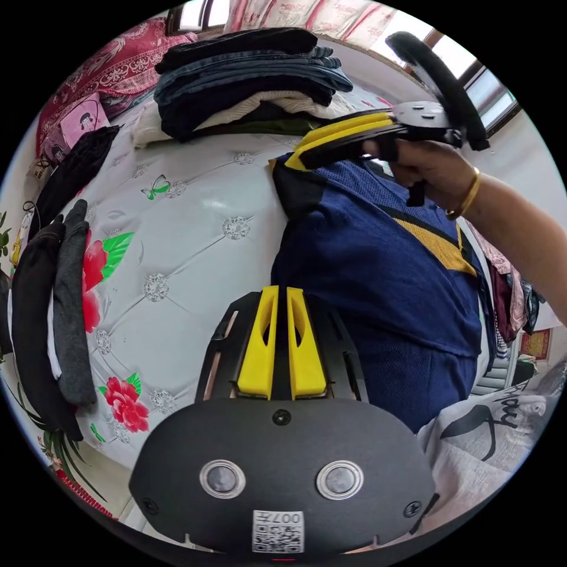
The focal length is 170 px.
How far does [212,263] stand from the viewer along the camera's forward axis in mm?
199

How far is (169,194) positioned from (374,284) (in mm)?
350

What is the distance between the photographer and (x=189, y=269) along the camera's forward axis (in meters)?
0.19

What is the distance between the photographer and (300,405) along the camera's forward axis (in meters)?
0.05

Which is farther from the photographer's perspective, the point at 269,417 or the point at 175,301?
the point at 175,301

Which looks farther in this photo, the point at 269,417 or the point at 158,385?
the point at 158,385

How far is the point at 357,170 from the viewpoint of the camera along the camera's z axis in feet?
0.93

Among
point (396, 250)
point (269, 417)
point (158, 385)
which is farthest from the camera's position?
point (396, 250)

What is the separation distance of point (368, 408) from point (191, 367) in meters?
0.20

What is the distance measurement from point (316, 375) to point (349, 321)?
0.16 m

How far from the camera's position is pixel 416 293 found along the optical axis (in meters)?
0.24

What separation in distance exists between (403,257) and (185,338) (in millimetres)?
358

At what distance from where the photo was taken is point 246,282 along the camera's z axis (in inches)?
7.97

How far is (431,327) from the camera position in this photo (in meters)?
0.23

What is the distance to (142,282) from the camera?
17.5cm

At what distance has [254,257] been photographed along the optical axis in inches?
8.28

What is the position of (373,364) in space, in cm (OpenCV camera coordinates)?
(12.8, 11.1, 20.5)

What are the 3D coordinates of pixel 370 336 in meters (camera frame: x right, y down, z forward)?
(0.121, 0.069, 0.213)

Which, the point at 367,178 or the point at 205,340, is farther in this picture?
the point at 367,178

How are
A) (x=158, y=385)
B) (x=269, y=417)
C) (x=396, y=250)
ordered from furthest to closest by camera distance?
1. (x=396, y=250)
2. (x=158, y=385)
3. (x=269, y=417)

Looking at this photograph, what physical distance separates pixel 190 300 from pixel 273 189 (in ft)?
0.67

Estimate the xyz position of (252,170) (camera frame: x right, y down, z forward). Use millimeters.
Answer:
(-55, -198, 238)

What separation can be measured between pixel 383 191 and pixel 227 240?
32.8cm
